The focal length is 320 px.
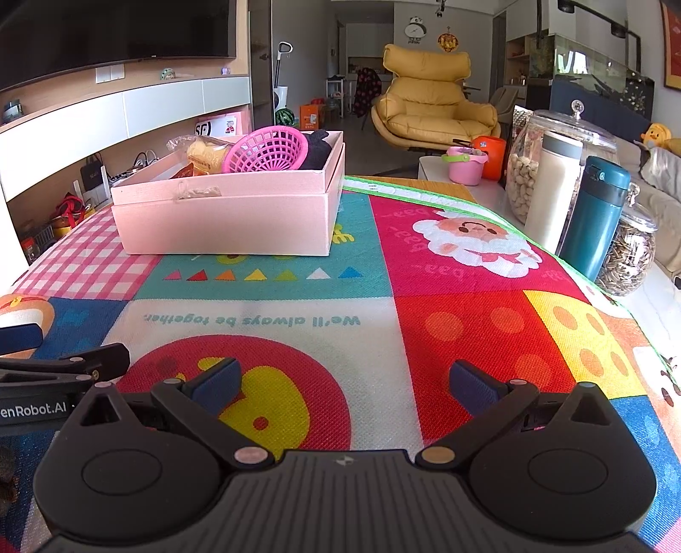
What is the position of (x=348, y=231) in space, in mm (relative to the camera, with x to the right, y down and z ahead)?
(3, -49, 276)

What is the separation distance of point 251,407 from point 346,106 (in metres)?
5.129

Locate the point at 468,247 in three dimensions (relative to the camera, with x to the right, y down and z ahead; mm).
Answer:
(103, -33, 250)

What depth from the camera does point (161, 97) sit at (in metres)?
0.998

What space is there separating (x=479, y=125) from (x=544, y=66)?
0.809 metres

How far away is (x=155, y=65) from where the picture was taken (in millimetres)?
1025

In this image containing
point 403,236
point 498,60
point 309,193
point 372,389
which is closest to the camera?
point 372,389

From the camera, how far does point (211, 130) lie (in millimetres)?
1676

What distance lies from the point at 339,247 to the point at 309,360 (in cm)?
11.7

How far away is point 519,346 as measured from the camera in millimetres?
162

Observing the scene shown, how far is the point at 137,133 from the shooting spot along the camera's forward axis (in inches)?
37.15

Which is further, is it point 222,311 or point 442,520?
point 222,311

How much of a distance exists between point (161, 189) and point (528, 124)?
27.81 inches

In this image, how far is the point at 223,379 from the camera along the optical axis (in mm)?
112

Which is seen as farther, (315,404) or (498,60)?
(498,60)

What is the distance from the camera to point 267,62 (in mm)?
1880

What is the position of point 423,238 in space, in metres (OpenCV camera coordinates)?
(0.066, -0.041, 0.263)

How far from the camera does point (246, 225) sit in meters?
0.227

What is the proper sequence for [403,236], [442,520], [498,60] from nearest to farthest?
[442,520]
[403,236]
[498,60]

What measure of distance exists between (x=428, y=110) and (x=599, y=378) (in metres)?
2.059

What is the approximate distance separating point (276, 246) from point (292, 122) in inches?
104.13

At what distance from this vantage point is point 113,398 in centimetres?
6.7

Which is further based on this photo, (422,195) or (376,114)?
(376,114)
